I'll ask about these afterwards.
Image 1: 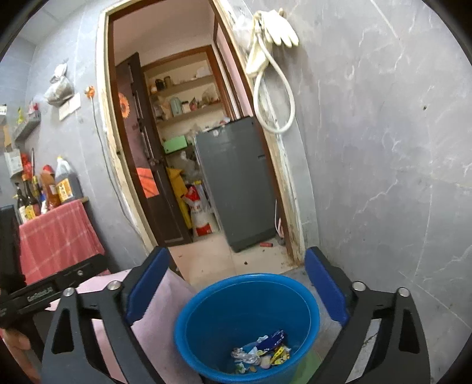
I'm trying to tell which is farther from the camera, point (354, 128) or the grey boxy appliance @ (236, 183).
grey boxy appliance @ (236, 183)
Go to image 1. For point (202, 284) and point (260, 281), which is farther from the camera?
point (202, 284)
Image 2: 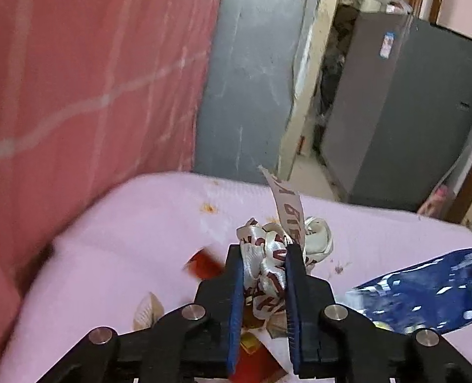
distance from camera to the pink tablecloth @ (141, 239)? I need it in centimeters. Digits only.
22.3
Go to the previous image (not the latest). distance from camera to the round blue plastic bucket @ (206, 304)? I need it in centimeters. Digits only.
36.3
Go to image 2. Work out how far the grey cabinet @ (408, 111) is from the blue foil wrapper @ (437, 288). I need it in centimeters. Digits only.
108.4
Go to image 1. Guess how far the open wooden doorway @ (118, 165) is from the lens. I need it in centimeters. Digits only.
70.0
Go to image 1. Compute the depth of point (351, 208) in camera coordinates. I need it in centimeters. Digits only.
55.6
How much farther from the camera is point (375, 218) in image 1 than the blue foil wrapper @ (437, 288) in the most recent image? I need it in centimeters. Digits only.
30.9
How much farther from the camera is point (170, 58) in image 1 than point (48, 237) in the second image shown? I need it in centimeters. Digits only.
139.9
